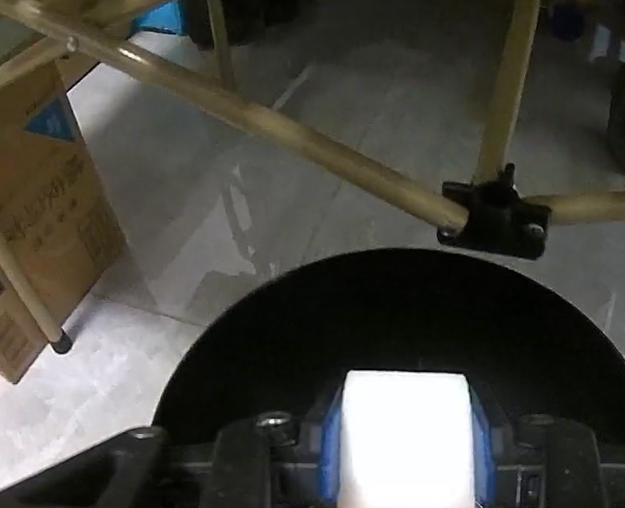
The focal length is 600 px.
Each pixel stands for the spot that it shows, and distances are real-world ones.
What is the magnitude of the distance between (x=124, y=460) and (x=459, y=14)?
1.107 m

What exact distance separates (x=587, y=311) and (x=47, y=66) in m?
0.607

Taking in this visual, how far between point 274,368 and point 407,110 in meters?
0.618

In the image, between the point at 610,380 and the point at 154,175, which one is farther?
the point at 154,175

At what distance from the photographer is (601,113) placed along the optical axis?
2.669ft

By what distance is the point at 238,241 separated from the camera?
0.712m

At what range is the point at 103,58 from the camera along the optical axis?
264 mm

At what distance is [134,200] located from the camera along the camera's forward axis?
78.0 cm

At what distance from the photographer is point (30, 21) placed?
0.856ft

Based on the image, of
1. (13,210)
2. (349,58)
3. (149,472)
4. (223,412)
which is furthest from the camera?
(349,58)

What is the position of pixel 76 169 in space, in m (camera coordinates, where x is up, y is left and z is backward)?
(0.089, 0.255, -0.604)

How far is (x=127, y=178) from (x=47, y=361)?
0.968 ft

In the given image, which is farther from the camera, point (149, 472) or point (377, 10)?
point (377, 10)

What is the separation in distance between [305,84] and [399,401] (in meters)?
0.854

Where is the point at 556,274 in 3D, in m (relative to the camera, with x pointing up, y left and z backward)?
(-0.024, -0.271, -0.629)

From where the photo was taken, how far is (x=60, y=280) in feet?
2.056

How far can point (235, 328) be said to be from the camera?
0.288m

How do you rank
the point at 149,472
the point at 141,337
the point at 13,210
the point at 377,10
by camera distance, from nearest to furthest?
the point at 149,472
the point at 13,210
the point at 141,337
the point at 377,10

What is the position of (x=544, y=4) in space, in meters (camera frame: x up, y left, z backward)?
(0.471, -0.421, -0.988)

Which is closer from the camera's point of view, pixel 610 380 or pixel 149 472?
pixel 149 472

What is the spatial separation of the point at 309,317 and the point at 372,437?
201 millimetres

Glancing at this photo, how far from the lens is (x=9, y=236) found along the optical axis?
0.536 meters

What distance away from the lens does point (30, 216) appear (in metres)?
0.556
